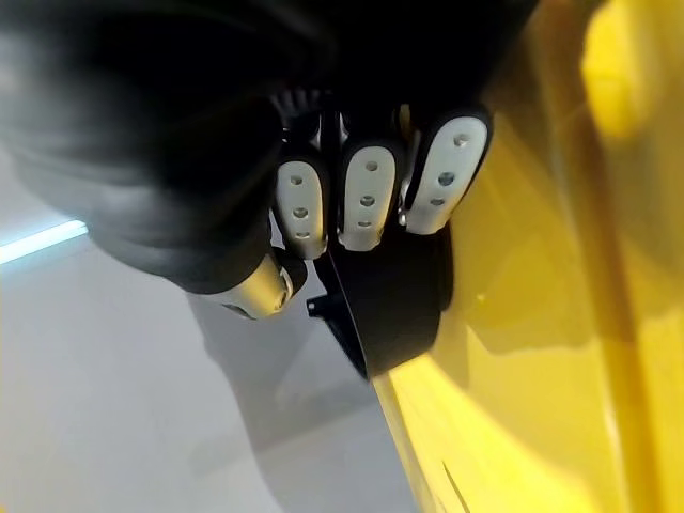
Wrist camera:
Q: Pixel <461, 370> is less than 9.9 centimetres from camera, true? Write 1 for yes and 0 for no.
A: 0
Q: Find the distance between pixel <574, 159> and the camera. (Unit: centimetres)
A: approx. 10.3 centimetres
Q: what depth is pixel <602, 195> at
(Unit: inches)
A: approx. 3.9 inches
